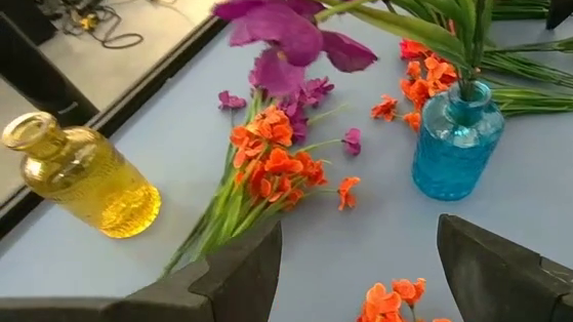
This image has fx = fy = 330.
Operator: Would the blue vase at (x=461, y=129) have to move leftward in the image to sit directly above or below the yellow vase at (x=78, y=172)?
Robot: yes
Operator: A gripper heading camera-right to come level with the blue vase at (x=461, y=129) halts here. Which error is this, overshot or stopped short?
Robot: stopped short
